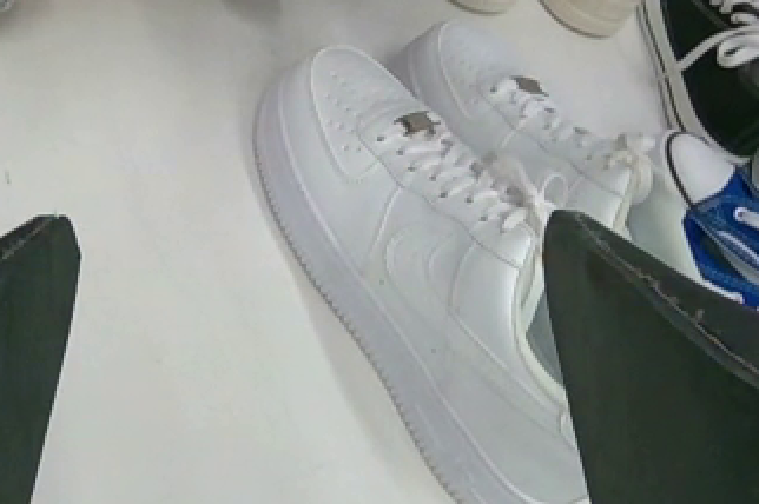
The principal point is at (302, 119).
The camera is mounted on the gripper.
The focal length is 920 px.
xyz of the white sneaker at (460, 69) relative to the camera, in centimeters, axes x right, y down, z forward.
(9.8, -3.1, 56.8)

